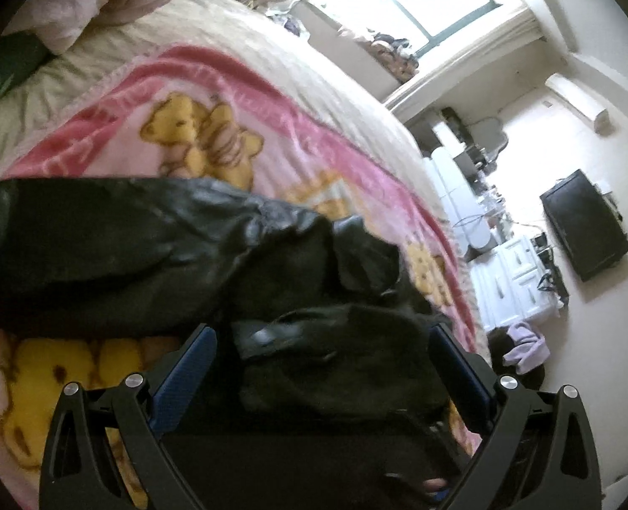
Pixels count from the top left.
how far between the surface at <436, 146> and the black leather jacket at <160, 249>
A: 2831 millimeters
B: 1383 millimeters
A
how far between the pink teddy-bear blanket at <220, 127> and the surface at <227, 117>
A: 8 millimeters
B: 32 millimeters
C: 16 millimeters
B
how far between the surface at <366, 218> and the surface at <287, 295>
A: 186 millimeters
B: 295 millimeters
B
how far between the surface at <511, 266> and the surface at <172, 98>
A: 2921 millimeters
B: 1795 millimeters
B
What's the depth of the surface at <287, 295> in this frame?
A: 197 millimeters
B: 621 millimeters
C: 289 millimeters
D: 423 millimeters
C
